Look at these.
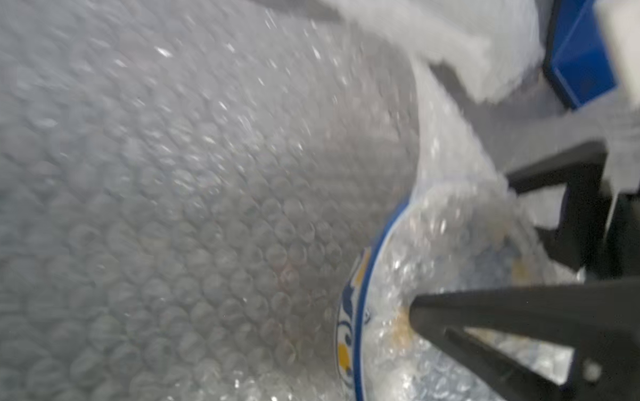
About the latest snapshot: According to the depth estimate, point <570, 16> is 12.6 inches from the camera.
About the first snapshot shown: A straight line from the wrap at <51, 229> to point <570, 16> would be 16.0 inches long.
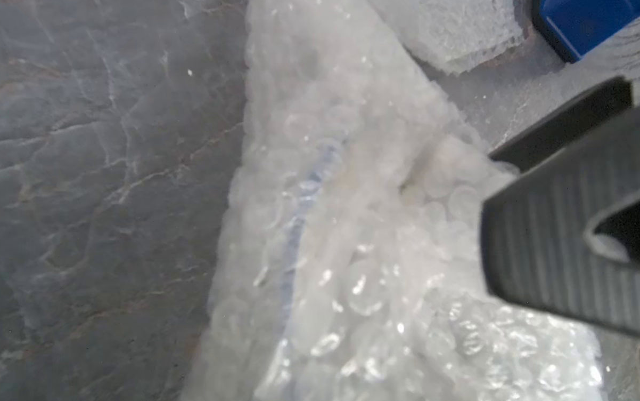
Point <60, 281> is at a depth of 4.0 inches.
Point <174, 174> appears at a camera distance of 4.8 inches.
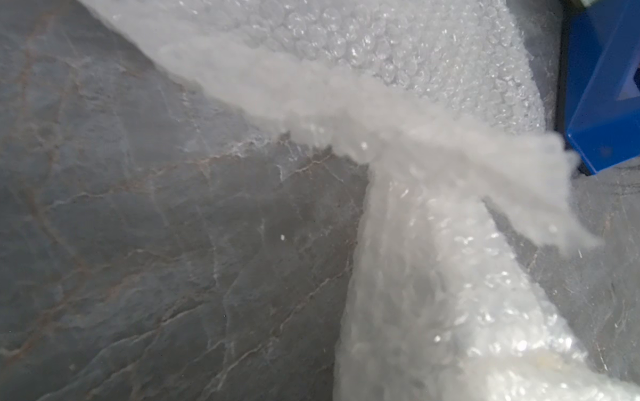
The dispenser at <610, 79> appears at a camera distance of 10.8 inches.
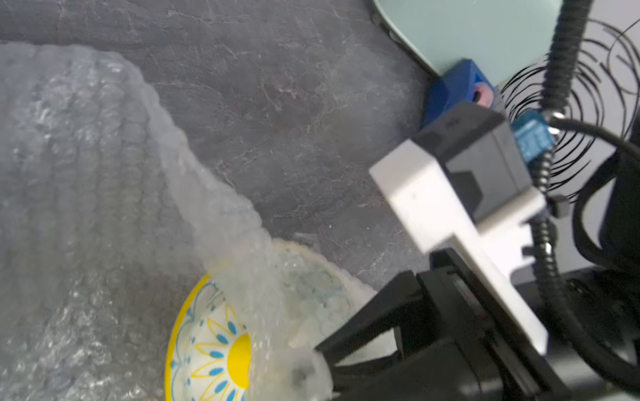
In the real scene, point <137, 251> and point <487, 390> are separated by 7.5 inches, point to point.
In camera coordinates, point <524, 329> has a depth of 5.0 inches.
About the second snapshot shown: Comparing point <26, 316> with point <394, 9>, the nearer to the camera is point <26, 316>.
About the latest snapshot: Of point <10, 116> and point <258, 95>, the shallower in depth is point <10, 116>.
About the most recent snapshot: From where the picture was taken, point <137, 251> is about 8.3 inches away.
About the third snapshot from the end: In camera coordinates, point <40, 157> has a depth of 4.2 inches.
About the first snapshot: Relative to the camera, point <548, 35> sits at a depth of 12.8 inches.
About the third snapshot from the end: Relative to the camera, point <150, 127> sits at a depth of 4.8 inches.
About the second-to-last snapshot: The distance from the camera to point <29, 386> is 3.4 inches.
